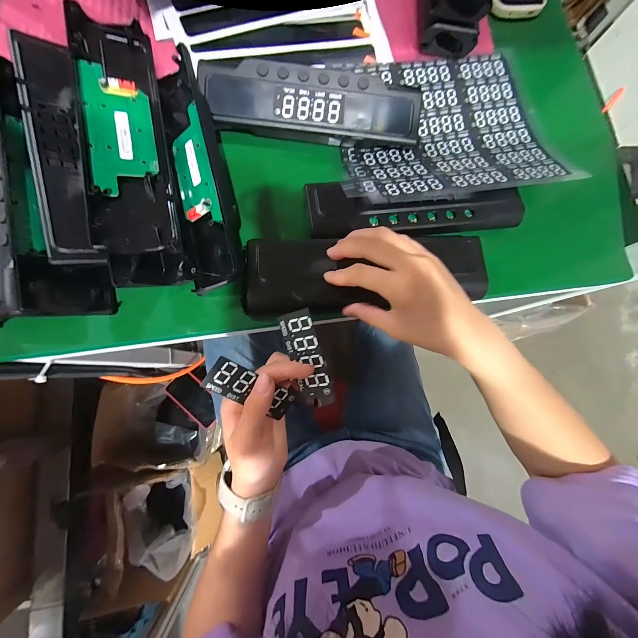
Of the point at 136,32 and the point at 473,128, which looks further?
the point at 473,128

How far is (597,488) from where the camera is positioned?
230 millimetres

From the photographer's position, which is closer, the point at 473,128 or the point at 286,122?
the point at 286,122

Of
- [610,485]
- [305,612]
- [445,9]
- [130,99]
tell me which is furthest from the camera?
[445,9]

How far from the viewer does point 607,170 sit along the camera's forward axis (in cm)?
35.4

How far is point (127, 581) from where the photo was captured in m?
0.71

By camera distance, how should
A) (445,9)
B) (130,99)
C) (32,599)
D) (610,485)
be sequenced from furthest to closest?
(32,599) > (445,9) > (130,99) > (610,485)

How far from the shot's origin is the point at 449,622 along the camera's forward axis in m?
0.17

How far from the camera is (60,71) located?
26.3 cm

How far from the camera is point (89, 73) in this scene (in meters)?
0.25

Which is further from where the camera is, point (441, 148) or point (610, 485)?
point (441, 148)

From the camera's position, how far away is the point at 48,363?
1.077 ft

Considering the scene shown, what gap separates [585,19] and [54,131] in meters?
2.40

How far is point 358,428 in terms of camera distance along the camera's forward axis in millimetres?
483

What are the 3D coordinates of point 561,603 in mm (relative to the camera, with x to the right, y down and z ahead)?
(146, 171, 163)

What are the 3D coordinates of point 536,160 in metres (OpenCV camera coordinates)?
(0.266, -0.194, 0.331)

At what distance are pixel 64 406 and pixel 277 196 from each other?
1.03 meters

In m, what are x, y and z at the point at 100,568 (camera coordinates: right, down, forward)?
(-0.638, 0.728, 0.789)

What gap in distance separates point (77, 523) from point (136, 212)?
3.282 ft

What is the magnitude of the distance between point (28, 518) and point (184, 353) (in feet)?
2.21

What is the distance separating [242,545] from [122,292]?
274 millimetres

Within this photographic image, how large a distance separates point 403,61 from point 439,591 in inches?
21.36

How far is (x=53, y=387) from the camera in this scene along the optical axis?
83.0 cm
